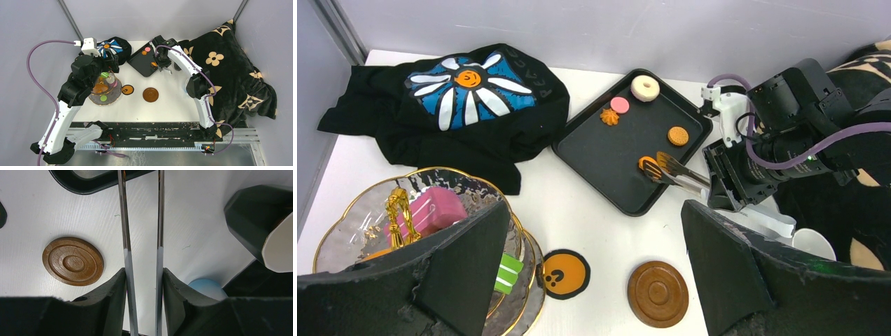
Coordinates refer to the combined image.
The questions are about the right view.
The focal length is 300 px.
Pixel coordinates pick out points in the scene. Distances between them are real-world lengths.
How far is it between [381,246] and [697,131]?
644mm

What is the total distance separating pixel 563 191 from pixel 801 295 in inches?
20.79

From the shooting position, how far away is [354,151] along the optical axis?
52.5 centimetres

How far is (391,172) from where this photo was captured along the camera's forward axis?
1.716 ft

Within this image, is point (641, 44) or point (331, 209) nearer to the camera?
point (331, 209)

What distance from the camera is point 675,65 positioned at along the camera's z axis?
0.745 meters

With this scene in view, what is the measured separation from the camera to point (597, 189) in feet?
1.893

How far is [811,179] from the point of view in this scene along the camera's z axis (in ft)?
1.990

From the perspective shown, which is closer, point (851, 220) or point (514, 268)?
point (514, 268)

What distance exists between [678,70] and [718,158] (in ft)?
1.391

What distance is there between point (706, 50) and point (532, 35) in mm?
404

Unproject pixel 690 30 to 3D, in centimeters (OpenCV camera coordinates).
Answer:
(20.2, -30.2, 65.9)

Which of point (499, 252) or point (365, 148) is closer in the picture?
point (499, 252)

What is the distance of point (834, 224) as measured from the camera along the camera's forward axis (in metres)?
0.571

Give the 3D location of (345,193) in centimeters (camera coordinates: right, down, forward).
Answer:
(-41.6, 4.0, 49.3)

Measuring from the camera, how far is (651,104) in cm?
73.1

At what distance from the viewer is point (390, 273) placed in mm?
65
